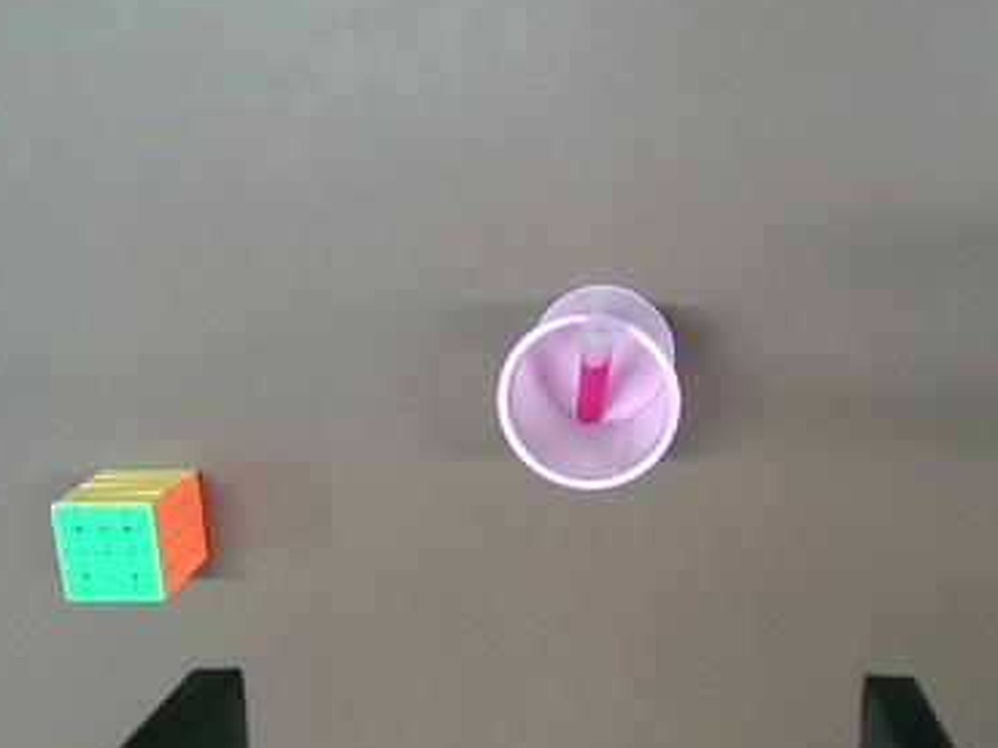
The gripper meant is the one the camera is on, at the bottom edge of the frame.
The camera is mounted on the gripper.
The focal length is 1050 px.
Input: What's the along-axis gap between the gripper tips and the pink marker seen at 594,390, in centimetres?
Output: Close to 40.0 centimetres.
